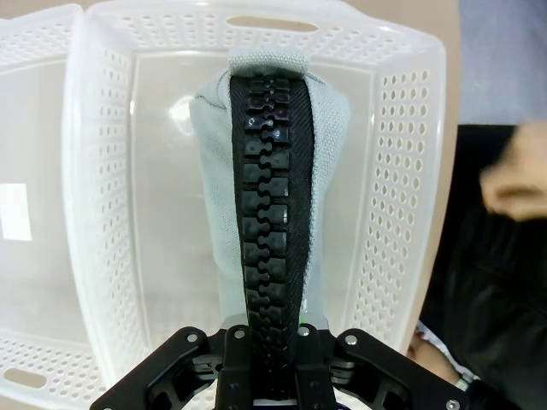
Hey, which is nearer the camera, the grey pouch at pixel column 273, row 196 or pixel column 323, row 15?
The grey pouch at pixel column 273, row 196 is the nearer one.
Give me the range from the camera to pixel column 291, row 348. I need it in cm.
9.2 cm, roughly.
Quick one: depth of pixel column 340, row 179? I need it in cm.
That's 24.0 cm.
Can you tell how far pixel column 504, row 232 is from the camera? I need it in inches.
Its depth is about 10.4 in.
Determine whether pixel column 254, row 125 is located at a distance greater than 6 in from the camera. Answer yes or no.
no
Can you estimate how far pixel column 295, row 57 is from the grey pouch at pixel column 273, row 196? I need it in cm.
About 4.7 cm apart.
